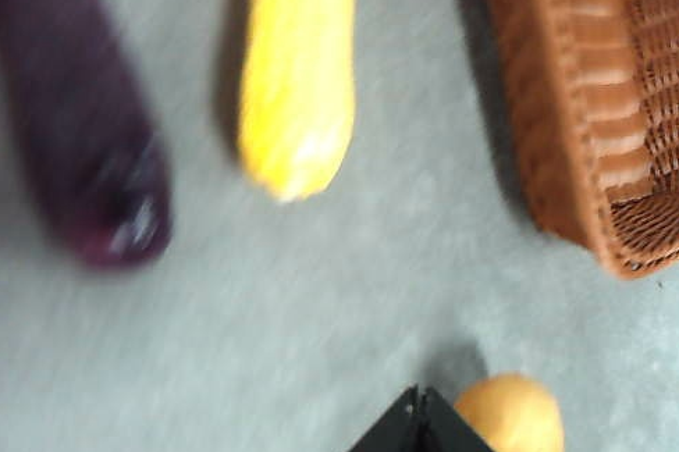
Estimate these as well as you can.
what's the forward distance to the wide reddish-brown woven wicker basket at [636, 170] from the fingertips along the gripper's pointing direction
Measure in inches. 12.9
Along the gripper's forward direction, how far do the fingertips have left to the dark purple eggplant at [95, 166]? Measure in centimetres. 7.9
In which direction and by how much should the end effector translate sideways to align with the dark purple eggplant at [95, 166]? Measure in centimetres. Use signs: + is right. -9.9
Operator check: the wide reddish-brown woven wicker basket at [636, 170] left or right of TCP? right
